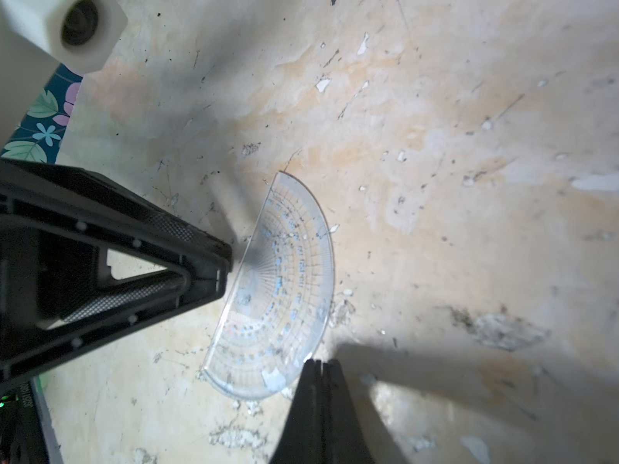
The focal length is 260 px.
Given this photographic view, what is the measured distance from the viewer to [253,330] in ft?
0.417

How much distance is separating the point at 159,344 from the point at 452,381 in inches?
6.61

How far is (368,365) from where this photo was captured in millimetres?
94

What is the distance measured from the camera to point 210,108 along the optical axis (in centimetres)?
18.5

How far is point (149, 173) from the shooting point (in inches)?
8.72

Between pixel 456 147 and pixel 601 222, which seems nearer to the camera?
pixel 601 222

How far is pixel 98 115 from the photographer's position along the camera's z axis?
0.338 metres

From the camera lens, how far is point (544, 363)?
0.067 m

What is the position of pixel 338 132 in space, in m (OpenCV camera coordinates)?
(0.014, -0.043, 0.118)

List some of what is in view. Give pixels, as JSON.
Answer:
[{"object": "clear protractor", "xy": [278, 290]}]

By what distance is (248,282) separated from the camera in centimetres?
13.4

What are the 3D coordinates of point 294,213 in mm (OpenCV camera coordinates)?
(-7, -8, 125)

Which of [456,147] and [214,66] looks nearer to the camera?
[456,147]

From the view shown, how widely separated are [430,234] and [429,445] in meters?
0.062

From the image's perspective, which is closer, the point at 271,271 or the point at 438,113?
the point at 438,113

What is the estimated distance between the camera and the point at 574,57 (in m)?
0.073

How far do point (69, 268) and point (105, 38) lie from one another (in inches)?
3.42

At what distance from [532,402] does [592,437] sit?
0.012 metres
